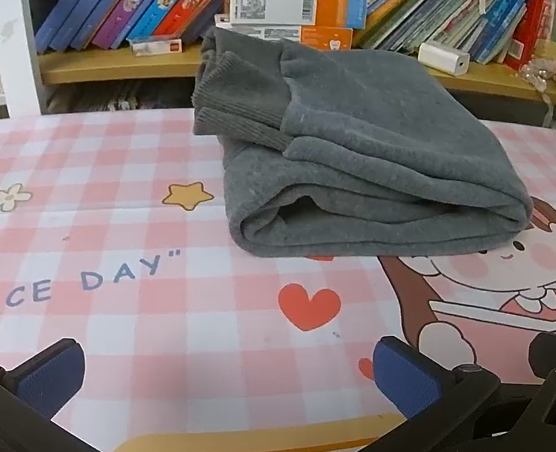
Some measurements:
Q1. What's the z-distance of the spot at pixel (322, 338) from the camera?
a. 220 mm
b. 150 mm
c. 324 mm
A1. a

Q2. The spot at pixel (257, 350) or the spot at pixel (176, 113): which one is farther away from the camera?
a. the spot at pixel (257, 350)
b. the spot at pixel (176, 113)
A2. b

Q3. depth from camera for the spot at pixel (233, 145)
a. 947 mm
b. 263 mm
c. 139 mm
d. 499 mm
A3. b

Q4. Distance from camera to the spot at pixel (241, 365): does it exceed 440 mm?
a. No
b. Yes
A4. a

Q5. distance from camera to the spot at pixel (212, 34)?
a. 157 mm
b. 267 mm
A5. b

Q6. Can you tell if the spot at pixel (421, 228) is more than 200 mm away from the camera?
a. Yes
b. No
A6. a

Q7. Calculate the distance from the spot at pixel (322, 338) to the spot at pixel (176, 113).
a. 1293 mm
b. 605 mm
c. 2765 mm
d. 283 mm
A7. d

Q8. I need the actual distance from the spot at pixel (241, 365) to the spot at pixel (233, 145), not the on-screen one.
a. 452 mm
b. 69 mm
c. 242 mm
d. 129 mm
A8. d

